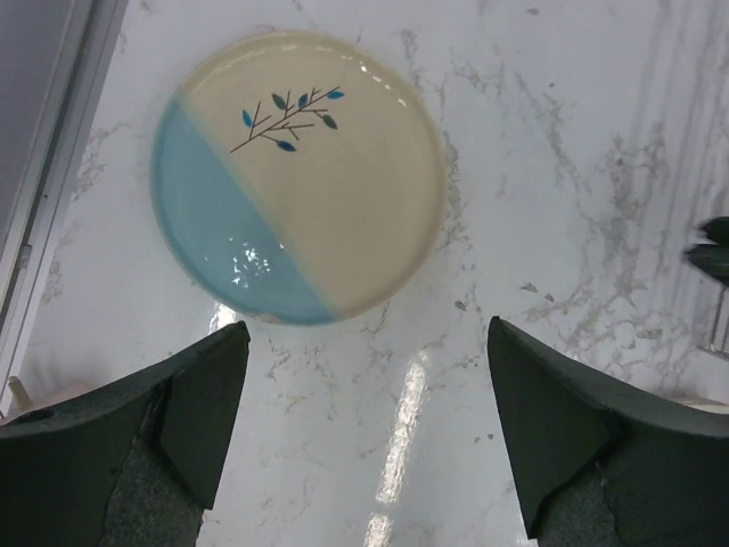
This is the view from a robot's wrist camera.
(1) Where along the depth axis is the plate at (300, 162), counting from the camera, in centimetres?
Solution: 32.2cm
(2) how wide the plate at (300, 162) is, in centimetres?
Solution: 21.0cm
